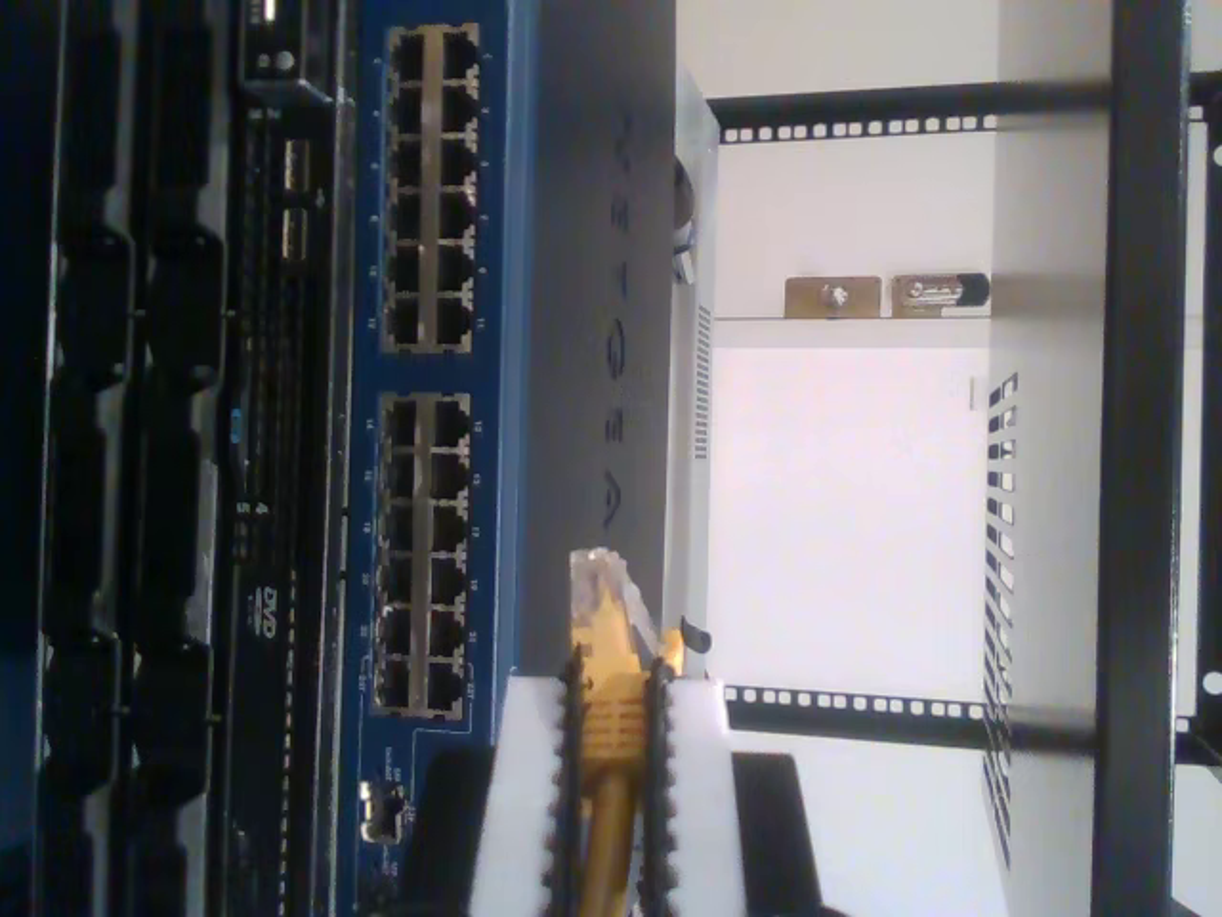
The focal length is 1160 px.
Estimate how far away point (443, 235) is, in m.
0.307
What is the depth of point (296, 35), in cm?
29.1
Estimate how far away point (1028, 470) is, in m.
0.430
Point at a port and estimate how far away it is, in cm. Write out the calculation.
Pixel: (384, 803)
Opposite edges: (382, 784), (382, 843)
Span in pixels = 843 - 784 = 59 px
Physical span ≈ 1.5 cm
Depth = focal length * physical span / span in pixels = 1160 * 1.5 / 59 = 29.5 cm
